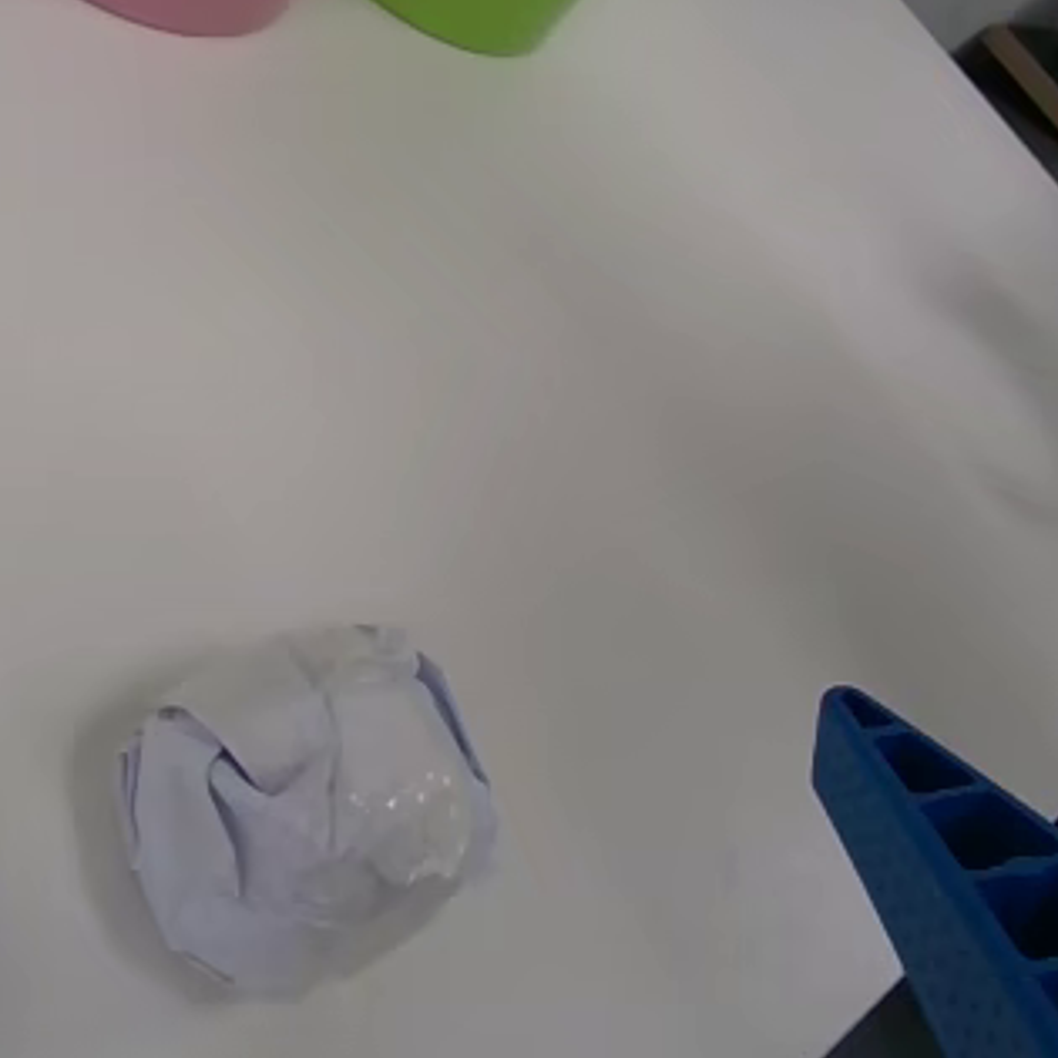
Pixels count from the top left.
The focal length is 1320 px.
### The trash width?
7.6cm

